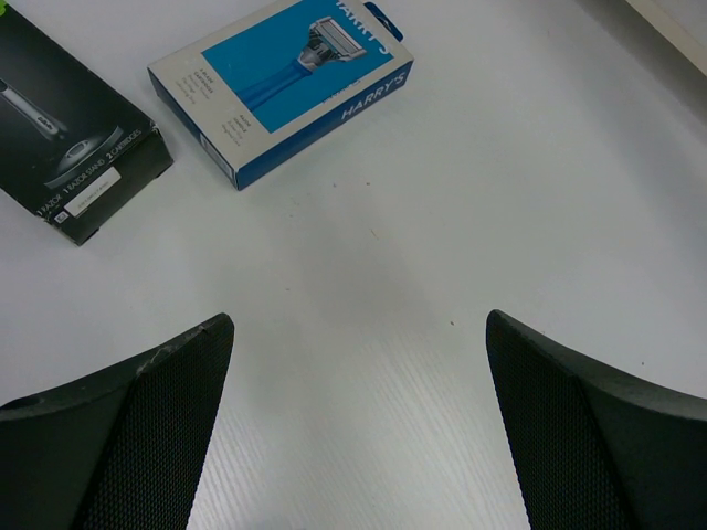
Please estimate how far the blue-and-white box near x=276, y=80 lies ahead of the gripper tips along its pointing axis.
25.5 centimetres
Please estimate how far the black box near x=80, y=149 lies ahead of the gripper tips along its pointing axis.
15.8 centimetres
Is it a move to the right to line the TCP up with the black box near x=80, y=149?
no
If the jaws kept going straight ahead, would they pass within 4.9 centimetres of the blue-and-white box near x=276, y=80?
no
